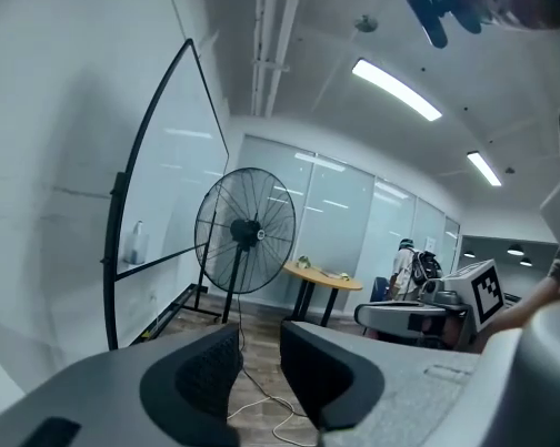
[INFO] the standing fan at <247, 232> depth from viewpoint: 1040 mm
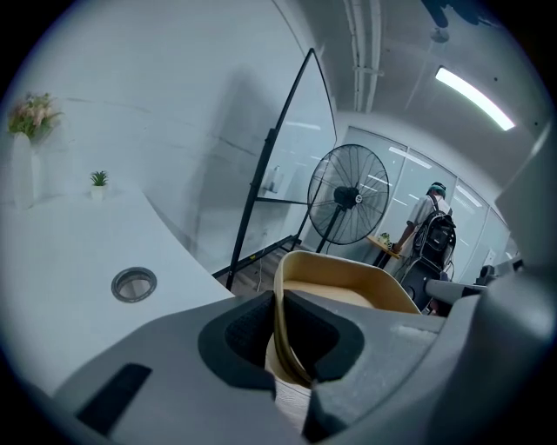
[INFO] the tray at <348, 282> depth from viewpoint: 161 mm
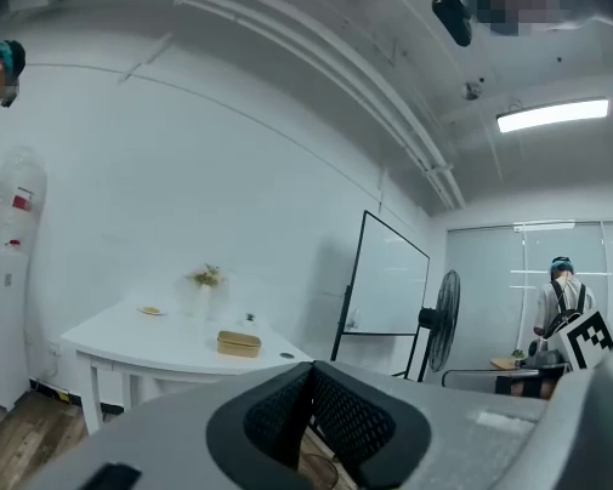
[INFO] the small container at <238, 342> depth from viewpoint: 613 mm
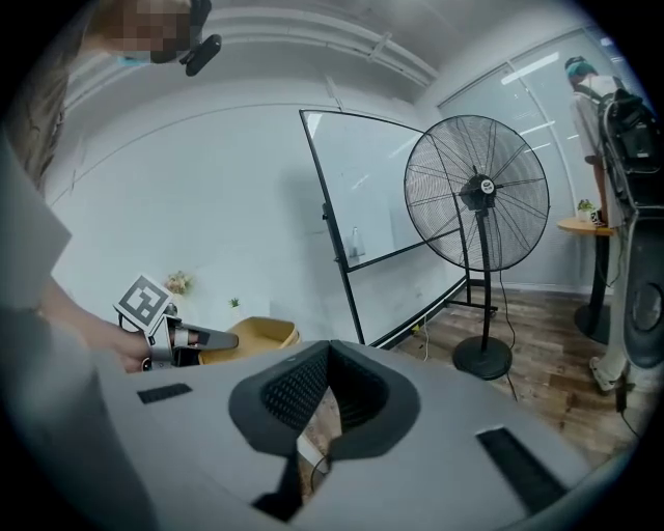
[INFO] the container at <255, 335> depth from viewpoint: 261 mm
